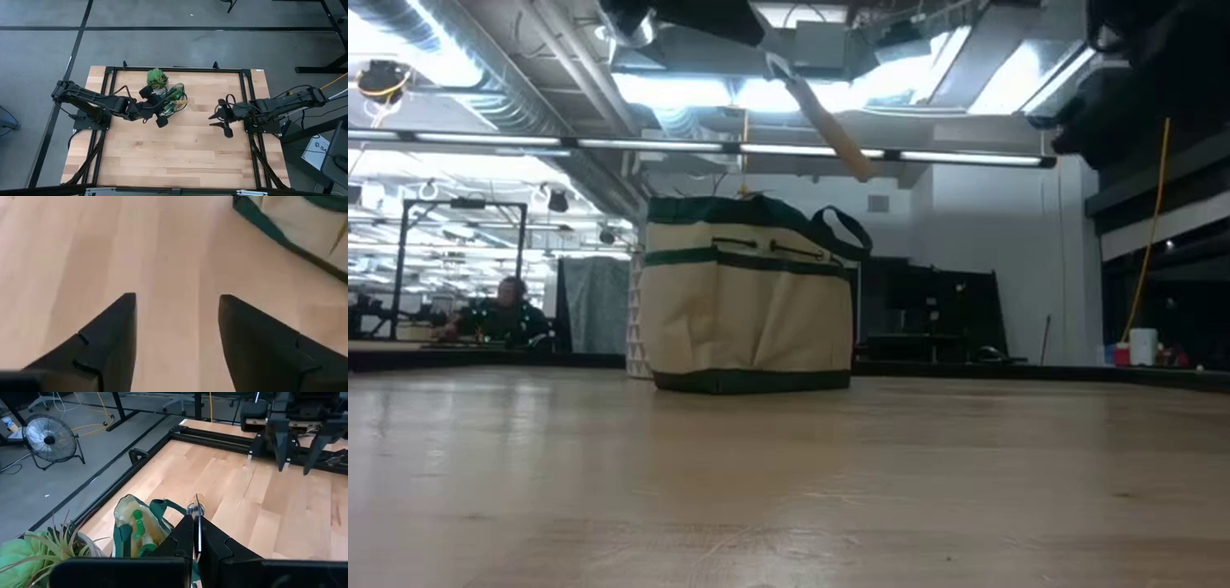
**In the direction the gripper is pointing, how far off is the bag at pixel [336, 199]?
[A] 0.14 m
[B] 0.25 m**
A

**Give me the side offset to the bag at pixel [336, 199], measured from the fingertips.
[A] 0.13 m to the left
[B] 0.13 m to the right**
B

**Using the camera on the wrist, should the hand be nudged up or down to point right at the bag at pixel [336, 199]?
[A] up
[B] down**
A

